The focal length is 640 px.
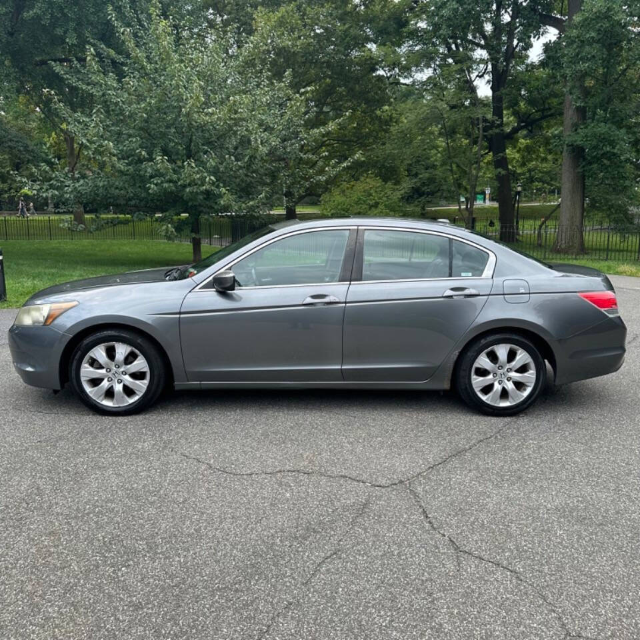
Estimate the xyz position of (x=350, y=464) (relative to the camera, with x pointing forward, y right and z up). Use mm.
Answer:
(4008, 191, -911)

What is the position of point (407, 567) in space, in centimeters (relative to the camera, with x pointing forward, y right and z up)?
(286, 39, -111)

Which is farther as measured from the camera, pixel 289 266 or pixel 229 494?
pixel 289 266

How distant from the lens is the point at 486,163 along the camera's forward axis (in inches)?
1025

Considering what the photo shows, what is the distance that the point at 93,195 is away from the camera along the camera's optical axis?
48.2ft

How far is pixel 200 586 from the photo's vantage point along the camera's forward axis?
272 centimetres

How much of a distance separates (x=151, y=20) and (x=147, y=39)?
12.0 feet

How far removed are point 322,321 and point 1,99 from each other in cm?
1750

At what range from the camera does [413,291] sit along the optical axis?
4.93 metres

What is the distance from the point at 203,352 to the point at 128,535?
192cm

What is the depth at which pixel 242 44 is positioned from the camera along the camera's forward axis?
24891mm

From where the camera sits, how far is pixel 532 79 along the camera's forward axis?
2572 cm

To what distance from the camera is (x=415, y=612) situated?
2545 millimetres

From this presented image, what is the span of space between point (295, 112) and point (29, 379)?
11985mm

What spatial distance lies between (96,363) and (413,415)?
2.47 m

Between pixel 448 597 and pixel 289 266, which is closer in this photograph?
pixel 448 597

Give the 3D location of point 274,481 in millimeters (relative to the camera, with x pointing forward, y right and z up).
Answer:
(3752, -270, -951)

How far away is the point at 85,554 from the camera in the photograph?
116 inches

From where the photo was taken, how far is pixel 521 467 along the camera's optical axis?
3971mm

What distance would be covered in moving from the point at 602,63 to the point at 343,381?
16.8 m

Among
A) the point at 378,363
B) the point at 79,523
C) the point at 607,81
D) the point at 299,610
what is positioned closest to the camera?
the point at 299,610

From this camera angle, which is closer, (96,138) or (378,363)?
(378,363)

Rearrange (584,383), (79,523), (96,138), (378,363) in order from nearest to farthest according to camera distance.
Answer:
(79,523) < (378,363) < (584,383) < (96,138)
